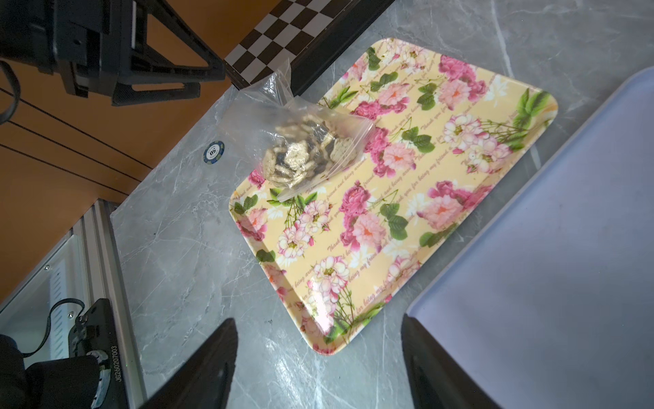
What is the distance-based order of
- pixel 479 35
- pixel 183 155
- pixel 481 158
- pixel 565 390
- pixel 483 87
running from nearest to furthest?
1. pixel 565 390
2. pixel 481 158
3. pixel 483 87
4. pixel 479 35
5. pixel 183 155

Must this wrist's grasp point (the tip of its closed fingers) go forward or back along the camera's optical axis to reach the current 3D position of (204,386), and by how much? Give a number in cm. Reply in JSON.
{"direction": "back", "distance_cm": 2.5}

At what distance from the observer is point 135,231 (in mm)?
372

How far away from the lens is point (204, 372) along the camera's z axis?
0.069 meters

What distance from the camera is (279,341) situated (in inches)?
8.86

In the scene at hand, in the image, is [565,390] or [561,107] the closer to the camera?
[565,390]

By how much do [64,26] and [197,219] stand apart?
0.778 ft

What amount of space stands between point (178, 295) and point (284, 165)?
212mm

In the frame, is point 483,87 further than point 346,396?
Yes

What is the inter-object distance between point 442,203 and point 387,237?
5.8cm

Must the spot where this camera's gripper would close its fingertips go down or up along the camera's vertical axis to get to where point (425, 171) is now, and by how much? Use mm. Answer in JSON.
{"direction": "up", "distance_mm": 77}

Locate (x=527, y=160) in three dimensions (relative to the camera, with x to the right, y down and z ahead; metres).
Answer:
(0.183, -0.032, 0.201)

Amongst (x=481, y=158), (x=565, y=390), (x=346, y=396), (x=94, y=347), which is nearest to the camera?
(x=565, y=390)

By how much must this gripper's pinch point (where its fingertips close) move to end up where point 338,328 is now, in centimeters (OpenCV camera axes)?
(1.6, 5.8, 11.1)

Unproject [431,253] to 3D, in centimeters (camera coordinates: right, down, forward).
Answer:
(9.2, 4.1, 18.8)

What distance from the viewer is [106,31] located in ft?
0.454

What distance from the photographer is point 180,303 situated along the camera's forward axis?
28.6 cm

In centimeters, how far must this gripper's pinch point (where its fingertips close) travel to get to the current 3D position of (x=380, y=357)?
12.9

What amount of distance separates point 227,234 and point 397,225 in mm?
211

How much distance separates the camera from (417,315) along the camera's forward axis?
0.188 meters

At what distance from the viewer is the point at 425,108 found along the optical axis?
0.831ft

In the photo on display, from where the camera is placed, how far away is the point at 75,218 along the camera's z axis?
0.450m

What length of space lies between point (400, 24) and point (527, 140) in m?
0.229

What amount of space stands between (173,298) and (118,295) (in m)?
0.115

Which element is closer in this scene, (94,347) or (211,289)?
(211,289)

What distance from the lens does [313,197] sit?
0.868 ft

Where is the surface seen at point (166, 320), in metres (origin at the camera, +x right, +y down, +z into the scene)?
(-0.191, 0.141, 0.285)
